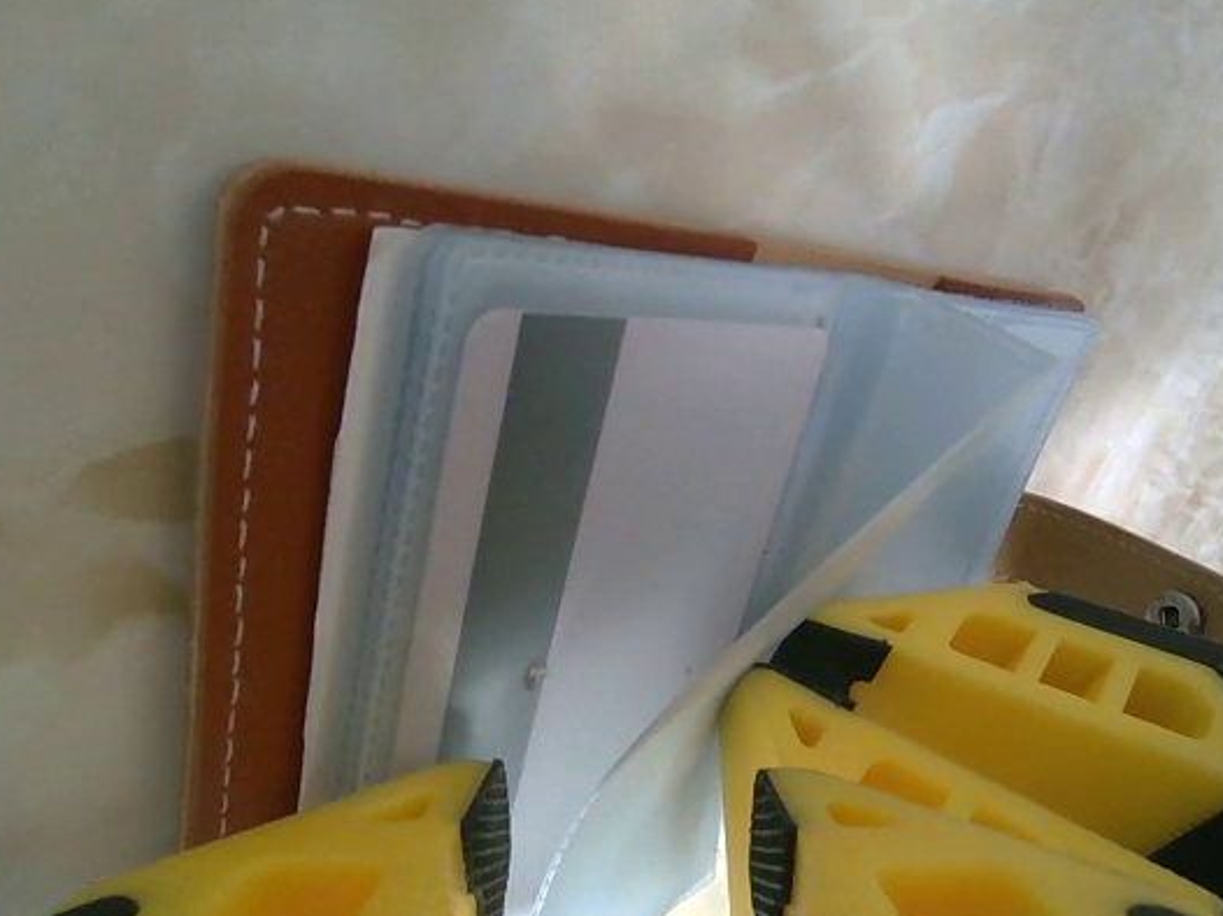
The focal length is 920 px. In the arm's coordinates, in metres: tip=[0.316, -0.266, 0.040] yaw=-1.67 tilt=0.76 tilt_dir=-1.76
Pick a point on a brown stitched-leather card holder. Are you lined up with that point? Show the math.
Brown stitched-leather card holder: pixel (268, 491)
Spot straight below the gripper: (535, 725)
Gap right in the image ~ -0.023 m
Gap up in the image ~ 0.038 m
Image right, in the arm's axes = (cos(yaw), sin(yaw)) = (cos(-1.67), sin(-1.67)) = (-0.099, -0.995)
Image up, in the arm's axes = (-sin(yaw), cos(yaw)) = (0.995, -0.099)
Move = gap right * image right + gap up * image up = -0.023 * (-0.099, -0.995) + 0.038 * (0.995, -0.099) = (0.040, 0.019) m
Goal = tip + move = (0.316, -0.266) + (0.040, 0.019) = (0.356, -0.247) m
Length of the move = sqrt(0.040**2 + 0.019**2) = 0.044 m
Lined up (within 0.02 m)? 0.044 >= 0.02, so no
